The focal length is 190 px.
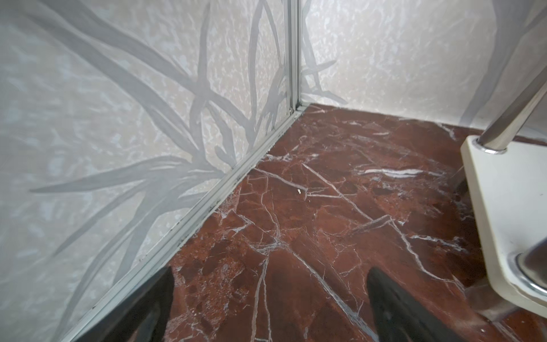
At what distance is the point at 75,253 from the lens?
22.5 centimetres

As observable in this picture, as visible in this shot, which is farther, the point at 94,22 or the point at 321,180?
the point at 321,180

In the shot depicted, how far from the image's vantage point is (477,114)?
0.389 metres

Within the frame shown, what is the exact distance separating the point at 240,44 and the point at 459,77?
42.9 cm

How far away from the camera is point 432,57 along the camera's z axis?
0.378m

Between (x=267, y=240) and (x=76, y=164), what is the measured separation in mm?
228

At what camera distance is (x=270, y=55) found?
44.3 centimetres

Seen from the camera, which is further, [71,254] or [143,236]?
[143,236]

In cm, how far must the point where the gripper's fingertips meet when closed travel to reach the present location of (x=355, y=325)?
14.1

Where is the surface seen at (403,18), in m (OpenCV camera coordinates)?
(0.252, -0.273, 0.368)

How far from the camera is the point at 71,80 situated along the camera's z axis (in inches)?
7.43

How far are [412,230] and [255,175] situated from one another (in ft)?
0.764

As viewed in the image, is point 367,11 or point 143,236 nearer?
point 143,236

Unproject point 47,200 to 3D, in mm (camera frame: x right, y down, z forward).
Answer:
(-230, 29, 195)

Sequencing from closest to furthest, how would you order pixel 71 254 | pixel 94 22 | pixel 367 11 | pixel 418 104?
1. pixel 94 22
2. pixel 71 254
3. pixel 367 11
4. pixel 418 104

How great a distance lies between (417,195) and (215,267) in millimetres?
288

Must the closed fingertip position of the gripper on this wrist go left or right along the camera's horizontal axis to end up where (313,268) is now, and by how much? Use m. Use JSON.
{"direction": "right", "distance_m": 0.047}

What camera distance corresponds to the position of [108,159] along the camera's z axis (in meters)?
0.230

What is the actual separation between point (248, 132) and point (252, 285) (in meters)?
0.316

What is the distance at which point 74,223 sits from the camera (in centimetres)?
21.8

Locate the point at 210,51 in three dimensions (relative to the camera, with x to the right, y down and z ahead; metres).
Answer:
(-0.100, -0.180, 0.311)

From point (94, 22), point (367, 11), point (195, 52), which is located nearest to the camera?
point (94, 22)

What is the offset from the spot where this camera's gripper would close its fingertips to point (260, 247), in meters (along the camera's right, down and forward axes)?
(-0.014, 0.039, 0.146)

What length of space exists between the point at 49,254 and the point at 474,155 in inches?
19.29

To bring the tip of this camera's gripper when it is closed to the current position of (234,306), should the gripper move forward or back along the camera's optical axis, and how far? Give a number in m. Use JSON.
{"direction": "forward", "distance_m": 0.103}

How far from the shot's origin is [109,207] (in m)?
0.244

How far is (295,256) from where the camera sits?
8.98 inches
